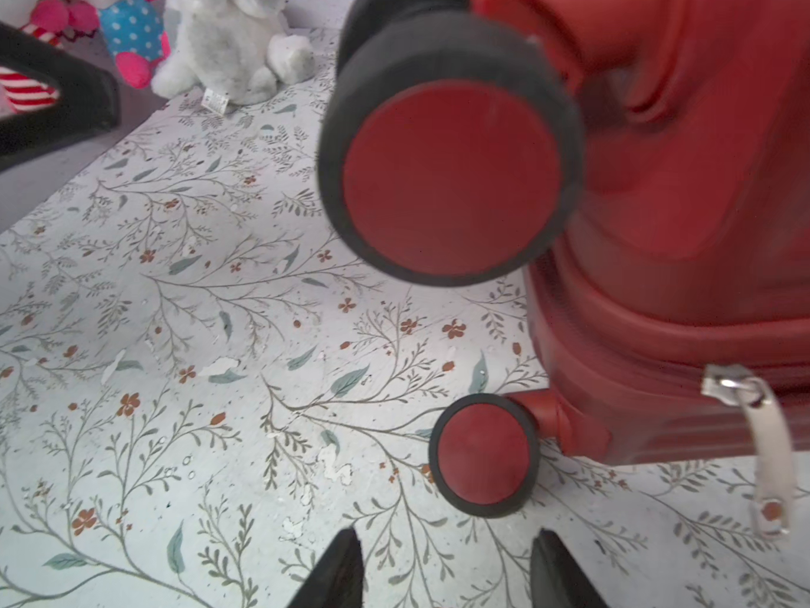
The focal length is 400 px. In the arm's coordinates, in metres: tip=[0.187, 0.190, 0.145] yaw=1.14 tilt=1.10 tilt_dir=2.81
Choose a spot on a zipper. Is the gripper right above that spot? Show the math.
Zipper: at (732, 384)
Spot straight below the gripper: (500, 601)
Offset right in the image ≈ 0.082 m
Offset up in the image ≈ 0.041 m
Image right, in the arm's axes = (cos(yaw), sin(yaw)) = (cos(1.14), sin(1.14)) = (0.418, 0.909)
Image up, in the arm's axes = (-sin(yaw), cos(yaw)) = (-0.909, 0.418)
Move = offset right × image right + offset up × image up = 0.082 × (0.418, 0.909) + 0.041 × (-0.909, 0.418) = (-0.003, 0.092) m
New position = tip + move = (0.187, 0.190) + (-0.003, 0.092) = (0.184, 0.282) m
Distance to move = √((-0.003)² + 0.092²) = 0.092 m
Lined up (within 0.02 m)? 0.092 ≥ 0.02, so no
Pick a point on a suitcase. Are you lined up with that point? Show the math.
Suitcase: at (732, 160)
Spot straight below the gripper: (500, 601)
Offset right in the image ≈ 0.066 m
Offset up in the image ≈ 0.055 m
Image right, in the arm's axes = (cos(yaw), sin(yaw)) = (cos(1.14), sin(1.14)) = (0.418, 0.909)
Image up, in the arm's axes = (-sin(yaw), cos(yaw)) = (-0.909, 0.418)
Move = offset right × image right + offset up × image up = 0.066 × (0.418, 0.909) + 0.055 × (-0.909, 0.418) = (-0.022, 0.083) m
New position = tip + move = (0.187, 0.190) + (-0.022, 0.083) = (0.165, 0.273) m
Distance to move = √((-0.022)² + 0.083²) = 0.086 m
Lined up (within 0.02 m)? 0.086 ≥ 0.02, so no
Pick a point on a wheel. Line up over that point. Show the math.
Wheel: at (484, 456)
Spot straight below the gripper: (500, 601)
Offset right in the image ≈ 0.001 m
Offset up in the image ≈ 0.052 m
Image right, in the arm's axes = (cos(yaw), sin(yaw)) = (cos(1.14), sin(1.14)) = (0.418, 0.909)
Image up, in the arm's axes = (-sin(yaw), cos(yaw)) = (-0.909, 0.418)
Move = offset right × image right + offset up × image up = 0.001 × (0.418, 0.909) + 0.052 × (-0.909, 0.418) = (-0.047, 0.023) m
New position = tip + move = (0.187, 0.190) + (-0.047, 0.023) = (0.140, 0.213) m
Distance to move = √((-0.047)² + 0.023²) = 0.052 m
Lined up to begin with (within 0.02 m)? 0.052 ≥ 0.02, so no
